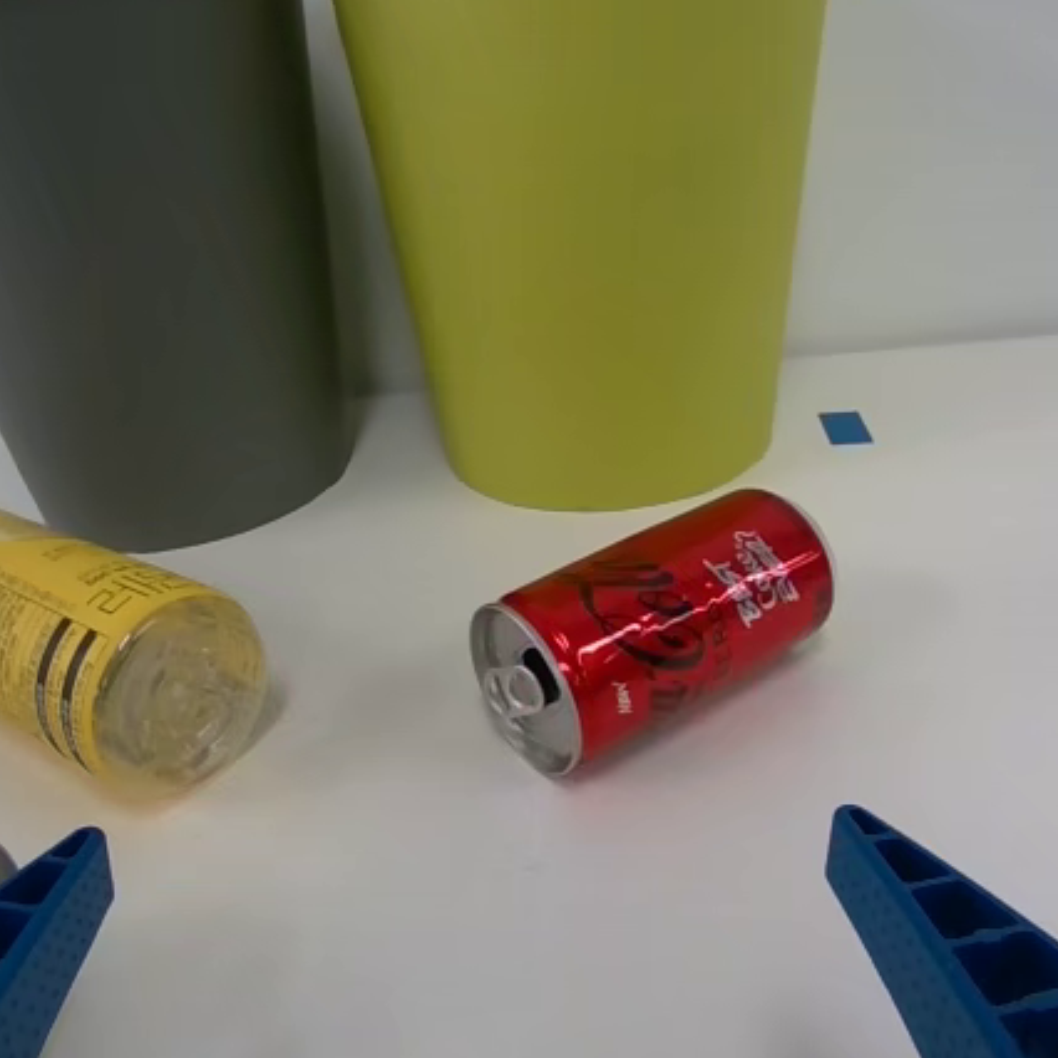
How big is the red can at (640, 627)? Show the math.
Actual size ≈ 11.2 cm
Edge pixels: (491, 708), (819, 531)
Size in pixels = √((819 − 491)² + (708 − 531)²) = 373 px
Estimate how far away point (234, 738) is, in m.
0.304
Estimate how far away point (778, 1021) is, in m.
0.210
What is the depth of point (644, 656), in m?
0.262
